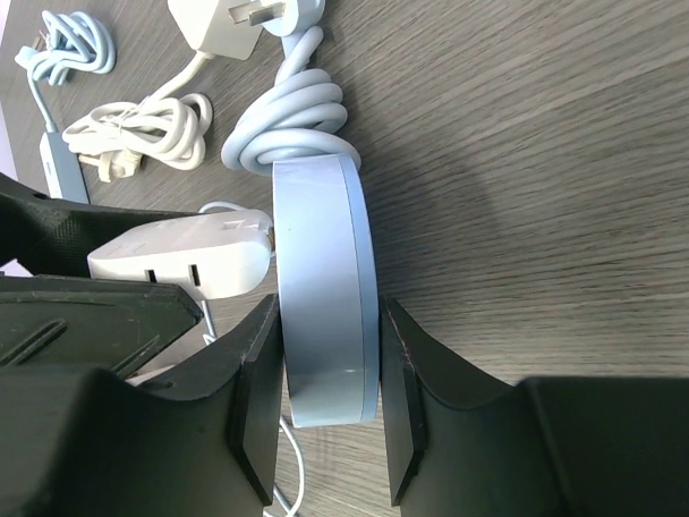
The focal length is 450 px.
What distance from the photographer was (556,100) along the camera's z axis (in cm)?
14.0

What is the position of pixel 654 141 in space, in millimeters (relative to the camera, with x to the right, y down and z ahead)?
(88, -33, 124)

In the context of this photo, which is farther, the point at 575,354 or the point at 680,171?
the point at 575,354

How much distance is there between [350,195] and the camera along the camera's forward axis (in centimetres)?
13.3

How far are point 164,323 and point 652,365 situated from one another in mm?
147

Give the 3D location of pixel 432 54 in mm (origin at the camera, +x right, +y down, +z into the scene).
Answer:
(34, -78, 168)

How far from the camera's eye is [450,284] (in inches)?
7.10

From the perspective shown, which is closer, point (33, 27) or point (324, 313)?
point (324, 313)

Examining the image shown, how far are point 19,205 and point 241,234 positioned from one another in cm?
10.8

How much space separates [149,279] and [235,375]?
7.0 centimetres

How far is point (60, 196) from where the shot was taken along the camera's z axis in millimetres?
479

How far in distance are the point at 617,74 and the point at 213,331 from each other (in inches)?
11.37

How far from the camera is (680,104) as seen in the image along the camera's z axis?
11.9 centimetres

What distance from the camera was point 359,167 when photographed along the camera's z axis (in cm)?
19.4

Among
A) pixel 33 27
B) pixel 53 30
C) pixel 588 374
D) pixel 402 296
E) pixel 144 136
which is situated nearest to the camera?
pixel 588 374

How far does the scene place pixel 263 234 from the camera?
0.143 meters

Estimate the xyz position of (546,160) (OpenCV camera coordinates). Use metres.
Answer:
(0.067, -0.032, 0.146)

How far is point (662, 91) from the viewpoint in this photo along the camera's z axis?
12.1cm

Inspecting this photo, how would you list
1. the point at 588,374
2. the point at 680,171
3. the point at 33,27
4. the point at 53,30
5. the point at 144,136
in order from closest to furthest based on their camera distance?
the point at 680,171 → the point at 588,374 → the point at 144,136 → the point at 53,30 → the point at 33,27

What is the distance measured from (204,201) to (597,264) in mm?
250

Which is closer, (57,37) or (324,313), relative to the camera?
(324,313)

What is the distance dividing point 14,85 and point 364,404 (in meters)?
0.805

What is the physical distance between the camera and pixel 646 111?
0.409 ft
